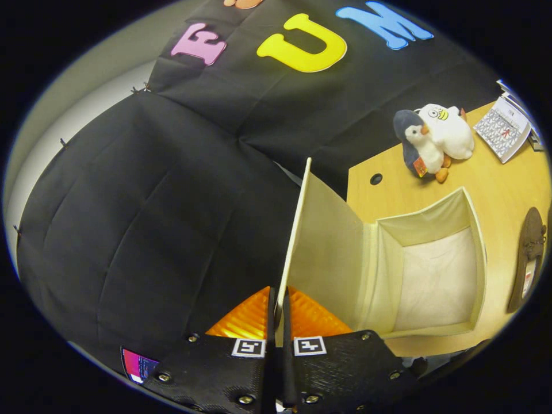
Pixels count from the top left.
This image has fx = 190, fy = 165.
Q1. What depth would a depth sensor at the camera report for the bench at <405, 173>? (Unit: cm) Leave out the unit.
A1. 51.4

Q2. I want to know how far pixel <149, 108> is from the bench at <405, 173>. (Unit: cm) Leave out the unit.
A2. 114.8

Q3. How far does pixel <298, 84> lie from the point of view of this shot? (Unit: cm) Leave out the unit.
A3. 60.0

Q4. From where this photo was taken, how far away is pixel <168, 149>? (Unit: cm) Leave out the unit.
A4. 66.5

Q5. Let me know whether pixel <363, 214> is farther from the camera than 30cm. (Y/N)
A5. Y

